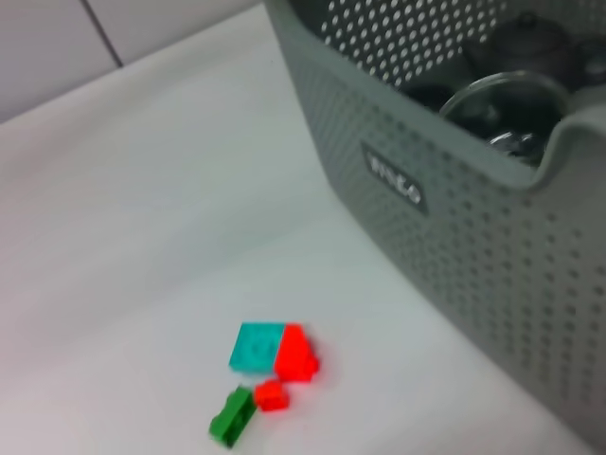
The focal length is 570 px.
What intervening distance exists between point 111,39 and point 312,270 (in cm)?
48.1

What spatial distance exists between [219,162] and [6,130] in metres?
0.330

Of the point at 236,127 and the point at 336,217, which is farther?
the point at 236,127

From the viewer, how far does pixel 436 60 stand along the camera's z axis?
46.1 cm

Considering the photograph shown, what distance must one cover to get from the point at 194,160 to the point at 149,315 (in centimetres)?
17.3

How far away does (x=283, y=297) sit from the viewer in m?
0.380

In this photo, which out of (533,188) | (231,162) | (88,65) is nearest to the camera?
(533,188)

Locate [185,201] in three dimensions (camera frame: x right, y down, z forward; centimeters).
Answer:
(-10.5, -2.4, 48.5)

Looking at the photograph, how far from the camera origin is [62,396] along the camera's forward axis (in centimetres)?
37.4

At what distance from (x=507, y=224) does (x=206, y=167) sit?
1.134ft

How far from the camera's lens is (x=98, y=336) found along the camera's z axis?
0.402 m

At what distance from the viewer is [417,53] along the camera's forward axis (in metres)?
0.451

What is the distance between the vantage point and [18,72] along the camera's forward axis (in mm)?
687

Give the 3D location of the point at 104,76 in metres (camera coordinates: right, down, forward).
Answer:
(-0.252, -0.190, 0.715)

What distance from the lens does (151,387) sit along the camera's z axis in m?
0.359

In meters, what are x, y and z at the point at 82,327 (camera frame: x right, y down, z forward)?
(-0.161, 0.069, 0.413)

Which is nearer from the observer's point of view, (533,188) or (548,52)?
(533,188)

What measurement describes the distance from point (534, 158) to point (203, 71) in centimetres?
42.5

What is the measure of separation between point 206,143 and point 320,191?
151 mm

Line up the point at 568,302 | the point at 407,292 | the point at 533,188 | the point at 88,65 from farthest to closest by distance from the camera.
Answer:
1. the point at 88,65
2. the point at 407,292
3. the point at 568,302
4. the point at 533,188

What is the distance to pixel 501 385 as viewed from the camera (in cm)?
29.6

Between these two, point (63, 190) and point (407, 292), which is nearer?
point (407, 292)

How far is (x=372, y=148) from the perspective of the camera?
0.933ft
